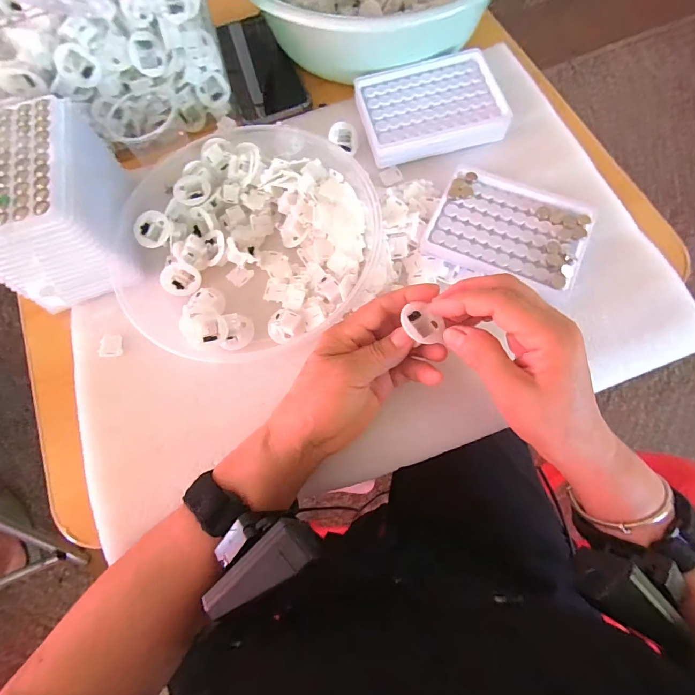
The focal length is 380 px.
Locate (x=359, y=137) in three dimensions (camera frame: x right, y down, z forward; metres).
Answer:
(0.012, -0.215, 0.389)

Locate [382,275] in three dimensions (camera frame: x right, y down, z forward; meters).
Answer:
(0.030, -0.062, 0.329)

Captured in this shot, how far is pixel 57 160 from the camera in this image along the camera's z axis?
0.295 m

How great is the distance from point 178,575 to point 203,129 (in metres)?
0.430

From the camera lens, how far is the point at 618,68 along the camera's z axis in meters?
1.345

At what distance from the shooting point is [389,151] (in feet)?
1.180

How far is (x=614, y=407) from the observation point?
98.8 centimetres

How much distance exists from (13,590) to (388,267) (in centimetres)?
127.6

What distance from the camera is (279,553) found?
0.737 feet

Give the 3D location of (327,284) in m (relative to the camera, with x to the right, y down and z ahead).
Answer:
(-0.017, -0.054, 0.323)

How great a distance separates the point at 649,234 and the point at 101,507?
51.8cm

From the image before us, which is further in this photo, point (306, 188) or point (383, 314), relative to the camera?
point (306, 188)

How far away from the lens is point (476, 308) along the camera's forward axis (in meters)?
0.232

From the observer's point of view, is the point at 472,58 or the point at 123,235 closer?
the point at 123,235

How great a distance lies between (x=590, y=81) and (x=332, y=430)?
67.79 inches

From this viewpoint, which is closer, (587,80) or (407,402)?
(407,402)

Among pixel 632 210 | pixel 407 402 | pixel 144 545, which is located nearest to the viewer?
pixel 144 545

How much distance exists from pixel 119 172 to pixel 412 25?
0.329 m

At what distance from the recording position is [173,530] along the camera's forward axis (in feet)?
0.823

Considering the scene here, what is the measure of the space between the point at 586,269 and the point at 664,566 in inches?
8.59

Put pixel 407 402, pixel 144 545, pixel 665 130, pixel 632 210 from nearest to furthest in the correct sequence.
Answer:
1. pixel 144 545
2. pixel 407 402
3. pixel 632 210
4. pixel 665 130

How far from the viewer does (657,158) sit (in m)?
1.217

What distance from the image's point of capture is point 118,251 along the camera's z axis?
0.326 m
